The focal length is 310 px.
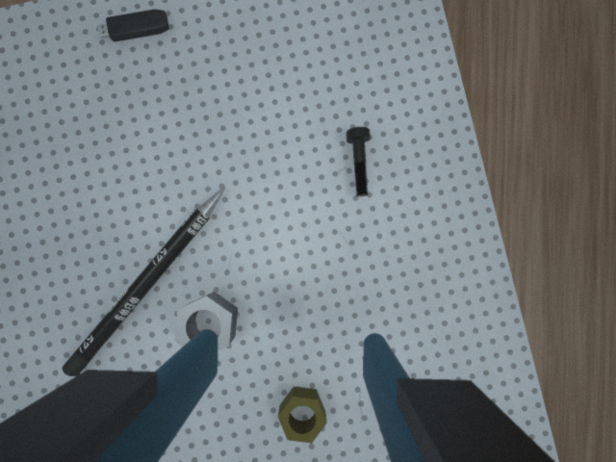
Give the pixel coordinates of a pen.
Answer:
(141, 287)

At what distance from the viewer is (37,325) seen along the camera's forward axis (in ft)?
0.65

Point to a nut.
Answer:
[215, 305]

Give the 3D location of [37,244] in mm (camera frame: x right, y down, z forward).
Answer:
(-174, 9, 200)

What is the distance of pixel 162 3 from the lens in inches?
8.11

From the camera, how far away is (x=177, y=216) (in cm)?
20.2

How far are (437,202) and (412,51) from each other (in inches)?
4.01

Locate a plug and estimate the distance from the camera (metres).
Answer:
[134,25], 0.199 metres

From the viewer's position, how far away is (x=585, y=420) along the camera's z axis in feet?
0.66

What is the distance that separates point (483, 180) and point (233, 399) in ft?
0.71

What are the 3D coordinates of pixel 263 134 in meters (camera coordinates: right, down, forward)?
(-0.029, -0.063, 0.204)

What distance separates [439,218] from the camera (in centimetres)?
20.3

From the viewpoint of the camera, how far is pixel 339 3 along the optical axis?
0.21 metres

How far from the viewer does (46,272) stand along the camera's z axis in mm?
200

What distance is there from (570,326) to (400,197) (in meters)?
0.14

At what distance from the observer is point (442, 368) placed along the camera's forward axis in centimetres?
20.0

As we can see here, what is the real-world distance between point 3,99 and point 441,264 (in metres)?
0.30

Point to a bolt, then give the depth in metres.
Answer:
[359, 157], 0.192 metres
